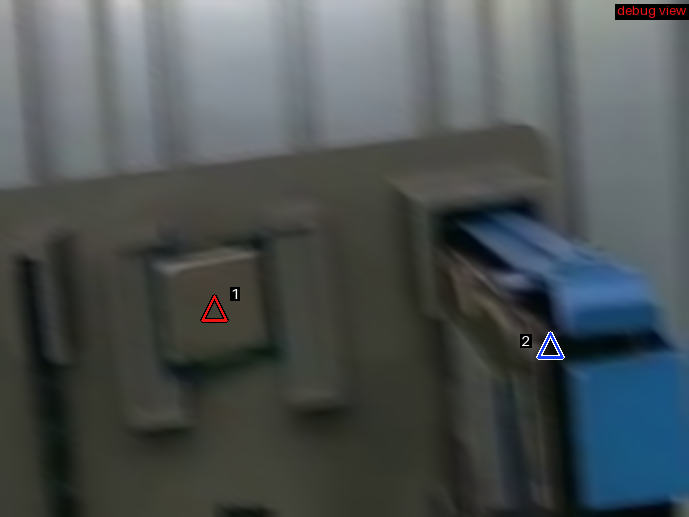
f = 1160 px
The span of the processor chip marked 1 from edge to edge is 3.3 cm.
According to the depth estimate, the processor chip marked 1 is 34.3 cm from the camera.
